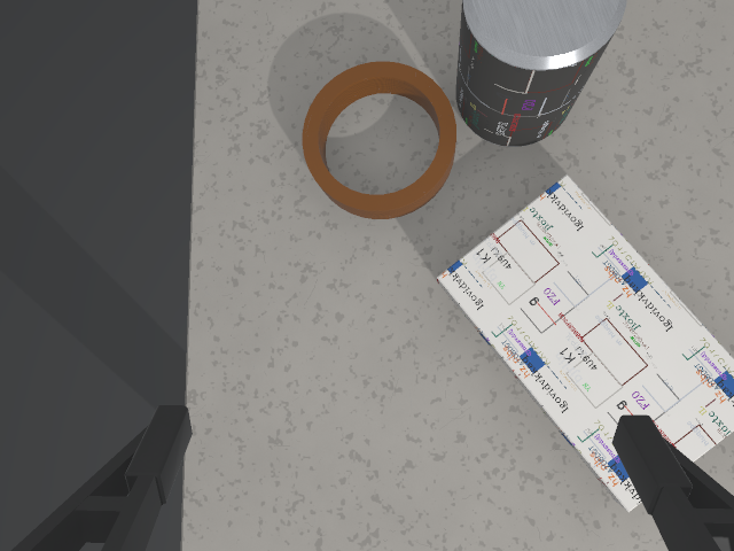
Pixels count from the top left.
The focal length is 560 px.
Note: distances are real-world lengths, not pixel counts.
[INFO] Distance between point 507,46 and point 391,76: 0.11 meters
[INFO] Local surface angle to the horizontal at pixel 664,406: 0°
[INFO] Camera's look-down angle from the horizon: 80°
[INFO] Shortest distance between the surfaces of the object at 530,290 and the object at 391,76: 0.04 meters
